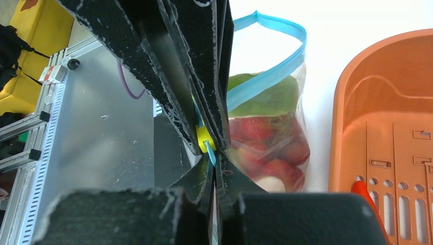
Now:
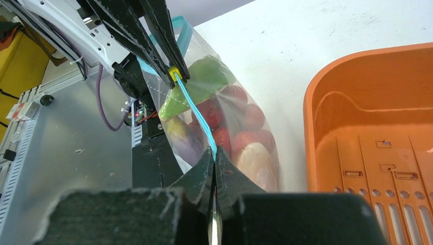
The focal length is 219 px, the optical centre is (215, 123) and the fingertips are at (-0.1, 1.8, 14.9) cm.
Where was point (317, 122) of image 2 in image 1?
[348, 106]
